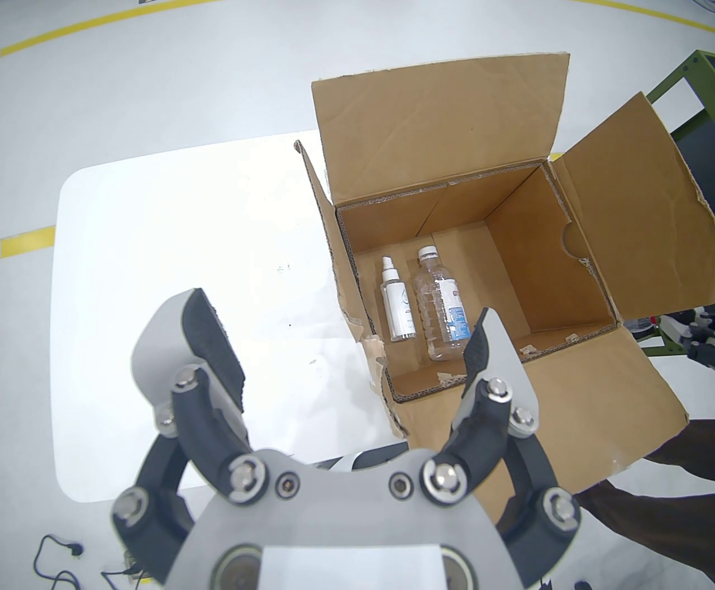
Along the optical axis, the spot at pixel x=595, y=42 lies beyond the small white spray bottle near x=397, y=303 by 114 centimetres.
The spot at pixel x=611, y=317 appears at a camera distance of 31 centimetres.
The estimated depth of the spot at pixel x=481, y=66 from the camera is 26 centimetres.
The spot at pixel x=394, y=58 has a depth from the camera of 138 centimetres.
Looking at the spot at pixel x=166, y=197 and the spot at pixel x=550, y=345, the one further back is the spot at pixel x=166, y=197.
